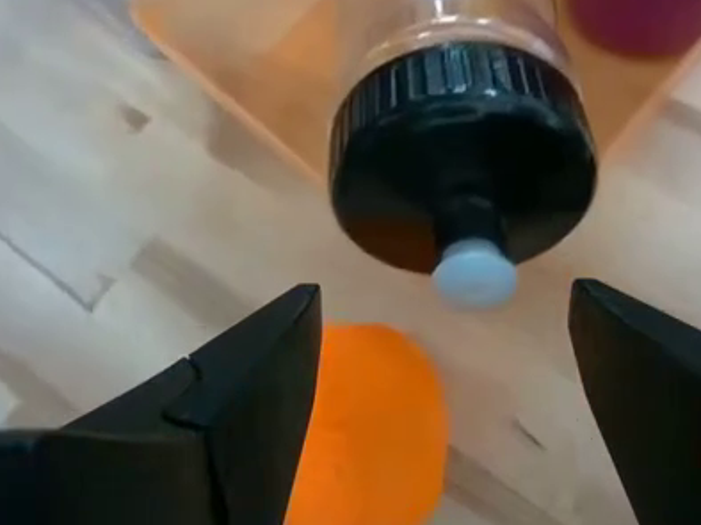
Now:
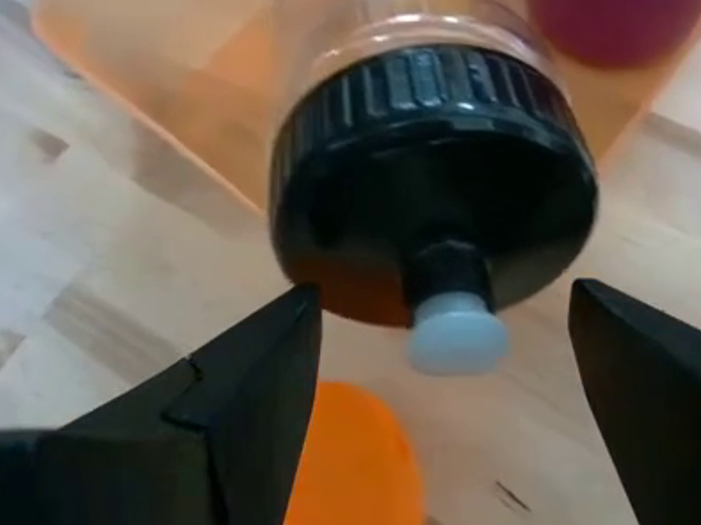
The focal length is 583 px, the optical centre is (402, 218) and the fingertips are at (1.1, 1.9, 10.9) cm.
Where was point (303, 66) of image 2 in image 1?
[359, 56]
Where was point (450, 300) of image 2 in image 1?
[471, 244]
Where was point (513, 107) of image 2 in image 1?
[527, 96]
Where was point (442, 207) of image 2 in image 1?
[467, 173]
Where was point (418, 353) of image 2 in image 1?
[444, 288]
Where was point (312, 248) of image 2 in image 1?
[363, 204]
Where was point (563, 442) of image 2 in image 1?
[572, 388]
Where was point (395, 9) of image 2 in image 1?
[437, 11]
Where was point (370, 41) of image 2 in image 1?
[414, 38]
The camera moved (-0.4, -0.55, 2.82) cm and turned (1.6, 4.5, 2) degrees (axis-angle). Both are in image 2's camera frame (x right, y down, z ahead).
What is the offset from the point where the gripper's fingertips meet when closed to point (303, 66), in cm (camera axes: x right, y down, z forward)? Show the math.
In image 1: (359, 56)
Lens distortion: small
With the camera's turn undone = (359, 56) rotated by (-1.6, -4.5, -2) degrees = (308, 74)
Disparity in y = 74 - 66 = 8 px, too small to triangulate
Depth ~ 11.5 cm
Right of the camera = (x - centre x) * depth / focal length = (303 - 402) * 11.5 / 583 = -2.0 cm
Down from the camera = (y - centre y) * depth / focal length = (66 - 218) * 11.5 / 583 = -3.0 cm
Offset = (right, down, depth) - fingertips = (-2.0, -3.0, 11.5) - (1.1, 1.9, 10.9) = (-3.1, -4.9, 0.6) cm
If I closed now, would that point be between the fingertips? no
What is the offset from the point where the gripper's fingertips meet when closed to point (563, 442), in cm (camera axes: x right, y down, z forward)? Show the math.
In image 1: (572, 388)
Lens distortion: small
With the camera's turn undone = (572, 388) rotated by (-1.6, -4.5, -2) degrees = (531, 397)
Disparity in y = 397 - 442 = -45 px
Pixels from centre = 397 - 218 = 179 px
Depth = (focal length * move down - pixels from centre * move ahead) / disparity = (583 * (-0.55) - 179 * 2.82) / (-45) = (-320.65 - 504.78) / (-45) = -825.43 / (-45) = 18.3 cm
Right of the camera = (x - centre x) * depth / focal length = (563 - 402) * 18.3 / 583 = 5.1 cm
Down from the camera = (y - centre y) * depth / focal length = (442 - 218) * 18.3 / 583 = 7.0 cm
Offset = (right, down, depth) - fingertips = (5.1, 7.0, 18.3) - (1.1, 1.9, 10.9) = (4.0, 5.1, 7.4) cm
If I closed now, would that point be between the fingertips? no
